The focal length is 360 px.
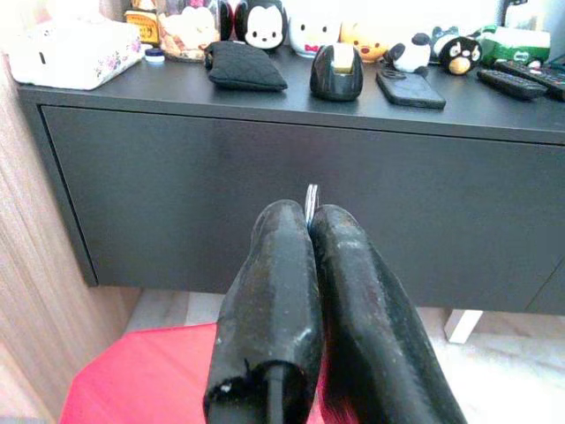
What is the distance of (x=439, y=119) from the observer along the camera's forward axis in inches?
18.43

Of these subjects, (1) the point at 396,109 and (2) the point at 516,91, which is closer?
(1) the point at 396,109

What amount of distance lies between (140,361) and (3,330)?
278 mm

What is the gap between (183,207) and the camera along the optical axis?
1.745 feet

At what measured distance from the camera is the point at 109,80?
0.49 m

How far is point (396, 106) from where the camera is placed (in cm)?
49.9

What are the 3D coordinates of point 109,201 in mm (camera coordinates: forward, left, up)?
(526, 257, 6)

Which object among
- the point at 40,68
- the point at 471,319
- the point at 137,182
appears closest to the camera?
the point at 40,68

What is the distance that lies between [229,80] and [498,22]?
25.49 inches

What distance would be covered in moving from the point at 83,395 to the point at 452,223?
509mm

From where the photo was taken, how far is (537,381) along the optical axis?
801 mm

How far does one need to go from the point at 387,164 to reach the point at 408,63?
10.28 inches

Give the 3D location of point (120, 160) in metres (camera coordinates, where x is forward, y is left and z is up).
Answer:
(0.488, 0.222, 0.062)

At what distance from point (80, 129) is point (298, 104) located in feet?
0.94

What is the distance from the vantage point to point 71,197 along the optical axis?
20.52 inches

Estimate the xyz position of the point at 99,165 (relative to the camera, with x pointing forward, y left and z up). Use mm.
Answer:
(492, 253, 55)

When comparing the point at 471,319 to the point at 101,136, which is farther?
the point at 471,319

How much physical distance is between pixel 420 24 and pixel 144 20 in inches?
22.48

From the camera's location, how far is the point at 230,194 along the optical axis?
0.52m

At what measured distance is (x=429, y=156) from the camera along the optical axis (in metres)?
0.48

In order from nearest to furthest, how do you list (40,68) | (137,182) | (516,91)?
1. (40,68)
2. (137,182)
3. (516,91)

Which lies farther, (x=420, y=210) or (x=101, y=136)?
(x=420, y=210)

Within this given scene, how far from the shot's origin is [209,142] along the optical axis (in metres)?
0.47
